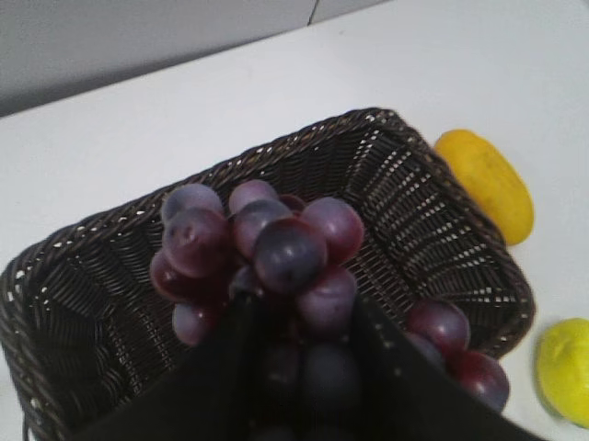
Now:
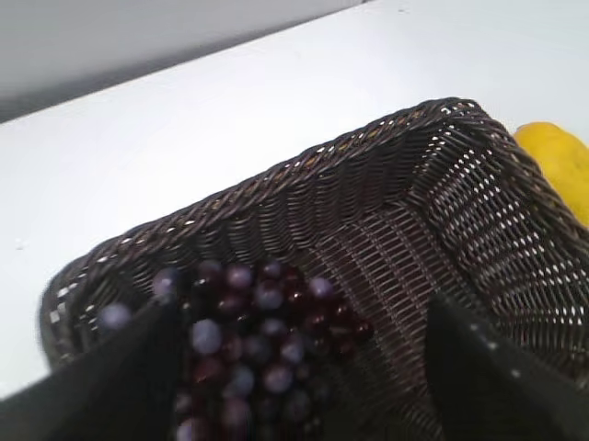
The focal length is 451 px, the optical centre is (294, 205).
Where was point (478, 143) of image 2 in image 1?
[399, 146]
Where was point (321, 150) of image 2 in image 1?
[260, 150]
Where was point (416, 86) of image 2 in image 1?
[355, 97]
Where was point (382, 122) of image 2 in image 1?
[314, 127]
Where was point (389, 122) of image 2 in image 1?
[320, 127]
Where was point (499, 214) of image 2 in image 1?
[419, 207]
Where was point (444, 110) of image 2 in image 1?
[368, 118]
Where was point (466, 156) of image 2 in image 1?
[390, 157]
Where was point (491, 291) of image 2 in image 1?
[418, 277]
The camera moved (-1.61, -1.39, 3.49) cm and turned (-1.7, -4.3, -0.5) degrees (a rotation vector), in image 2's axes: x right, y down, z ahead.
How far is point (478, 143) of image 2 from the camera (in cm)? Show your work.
Same point in image 1: (399, 146)
Lens distortion: small
With the camera's turn undone = (399, 146) rotated by (1.7, 4.3, 0.5) degrees = (437, 132)
Shift in x = 437 - 478 = -41 px
Pixels from centre = 437 - 294 = 143 px
Depth = (focal length × move right - pixels from centre × move ahead) / shift = (451 × (-1.61) - 143 × 3.49) / (-41) = (-726.11 - 499.07) / (-41) = -1225.18 / (-41) = 29.9 cm
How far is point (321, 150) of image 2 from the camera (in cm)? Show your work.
Same point in image 1: (260, 150)
Lens distortion: small
With the camera's turn undone = (260, 150) rotated by (1.7, 4.3, 0.5) degrees = (294, 136)
Shift in x = 294 - 321 = -27 px
Pixels from centre = 294 - 294 = 0 px
Depth = (focal length × move right - pixels from centre × move ahead) / shift = (451 × (-1.61) - 0 × 3.49) / (-27) = (-726.11 - 0) / (-27) = -726.11 / (-27) = 26.9 cm
